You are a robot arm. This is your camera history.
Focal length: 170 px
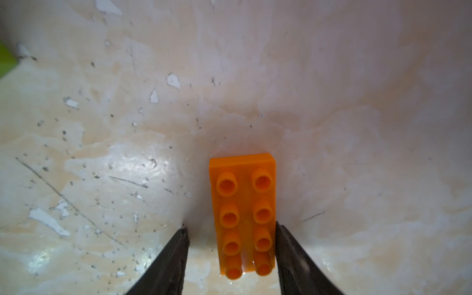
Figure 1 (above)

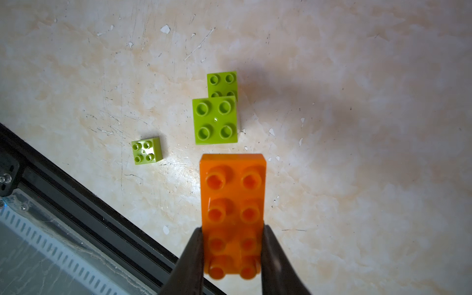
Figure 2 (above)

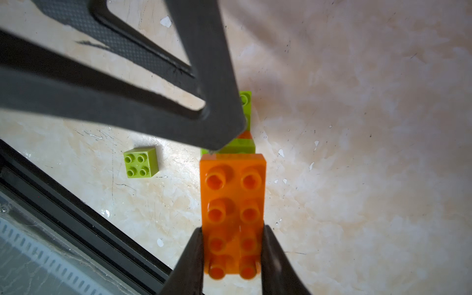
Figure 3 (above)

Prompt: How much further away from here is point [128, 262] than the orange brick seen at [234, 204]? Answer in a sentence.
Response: Along the viewing axis, point [128, 262] lies beyond the orange brick seen at [234, 204] by 17.5 centimetres.

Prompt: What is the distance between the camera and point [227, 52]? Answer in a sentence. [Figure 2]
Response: Relative to the camera, point [227, 52] sits at a depth of 22.6 centimetres.

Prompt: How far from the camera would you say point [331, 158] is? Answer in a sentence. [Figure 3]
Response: The estimated depth of point [331, 158] from the camera is 20.5 centimetres.

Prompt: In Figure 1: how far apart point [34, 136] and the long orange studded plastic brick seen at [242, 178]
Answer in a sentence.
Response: Point [34, 136] and the long orange studded plastic brick seen at [242, 178] sit about 9.8 centimetres from each other.

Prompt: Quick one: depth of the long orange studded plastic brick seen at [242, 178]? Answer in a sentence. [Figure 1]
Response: The z-distance from the camera to the long orange studded plastic brick seen at [242, 178] is 7.7 centimetres.

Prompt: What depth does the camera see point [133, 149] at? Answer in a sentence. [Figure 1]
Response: Relative to the camera, point [133, 149] sits at a depth of 8.1 centimetres.

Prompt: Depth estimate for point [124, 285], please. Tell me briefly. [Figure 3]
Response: The range from the camera to point [124, 285] is 25.9 centimetres.

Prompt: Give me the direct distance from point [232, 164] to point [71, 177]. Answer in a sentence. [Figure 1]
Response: The vector from point [232, 164] to point [71, 177] has a length of 8.0 centimetres.

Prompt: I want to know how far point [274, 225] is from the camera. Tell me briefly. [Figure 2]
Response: The distance between the lens and point [274, 225] is 24.1 centimetres.

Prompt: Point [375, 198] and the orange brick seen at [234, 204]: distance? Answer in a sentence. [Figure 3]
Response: The segment joining point [375, 198] and the orange brick seen at [234, 204] has a length of 22.8 centimetres.

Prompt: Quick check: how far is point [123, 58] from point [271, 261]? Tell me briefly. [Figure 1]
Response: The Euclidean distance from point [123, 58] to point [271, 261] measures 11.8 centimetres.

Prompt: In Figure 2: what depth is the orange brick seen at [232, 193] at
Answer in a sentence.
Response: The scene depth at the orange brick seen at [232, 193] is 7.8 centimetres.

